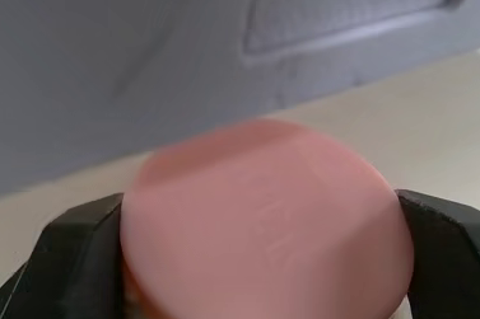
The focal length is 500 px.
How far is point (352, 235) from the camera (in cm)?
8.3
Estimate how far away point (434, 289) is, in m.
0.078
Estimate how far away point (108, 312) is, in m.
0.077
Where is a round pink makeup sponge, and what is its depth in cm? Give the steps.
Position in the image: (268, 247)
Opposite edges: (139, 300), (401, 212)
Apparent size = sqrt((401 - 139)^2 + (300 - 212)^2) = 276 px
Actual size: about 4.7 cm
Depth = focal length * actual size / apparent size = 500 * 4.7 / 276 = 8.5 cm
